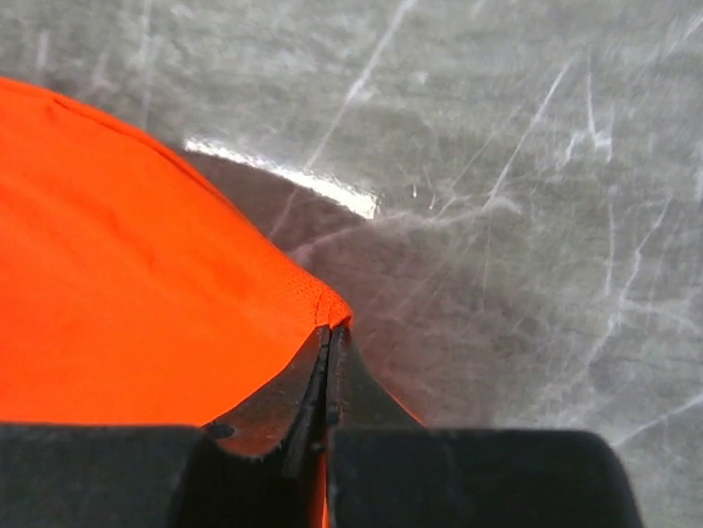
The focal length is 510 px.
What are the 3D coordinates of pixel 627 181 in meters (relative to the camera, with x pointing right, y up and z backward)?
(0.167, 0.050, -0.305)

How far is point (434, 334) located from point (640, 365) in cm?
12.6

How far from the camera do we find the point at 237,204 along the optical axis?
37.3 cm

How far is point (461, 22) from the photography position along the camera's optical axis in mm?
329

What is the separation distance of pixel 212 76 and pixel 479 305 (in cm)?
25.4

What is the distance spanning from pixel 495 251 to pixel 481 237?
0.01 meters

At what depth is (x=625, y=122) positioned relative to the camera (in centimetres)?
30.5

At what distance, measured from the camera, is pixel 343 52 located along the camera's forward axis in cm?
35.0

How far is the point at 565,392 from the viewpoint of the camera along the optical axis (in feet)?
1.04

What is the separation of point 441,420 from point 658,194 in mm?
195

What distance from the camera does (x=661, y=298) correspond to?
0.30 metres

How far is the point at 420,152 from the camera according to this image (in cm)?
33.7

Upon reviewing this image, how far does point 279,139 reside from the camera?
1.193 ft

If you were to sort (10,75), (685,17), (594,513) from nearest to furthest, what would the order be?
(594,513) < (685,17) < (10,75)

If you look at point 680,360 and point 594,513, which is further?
point 680,360

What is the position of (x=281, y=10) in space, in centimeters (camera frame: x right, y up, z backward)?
(-5.0, 18.0, -36.1)

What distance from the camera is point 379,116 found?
1.129ft

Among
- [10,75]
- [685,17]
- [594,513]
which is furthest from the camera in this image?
[10,75]

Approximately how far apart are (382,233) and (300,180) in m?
0.07

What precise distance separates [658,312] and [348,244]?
19.9 centimetres

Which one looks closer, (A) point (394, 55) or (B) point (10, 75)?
(A) point (394, 55)

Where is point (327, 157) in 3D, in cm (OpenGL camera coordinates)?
(-1.7, 7.4, -35.4)

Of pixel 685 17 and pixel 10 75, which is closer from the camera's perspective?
pixel 685 17
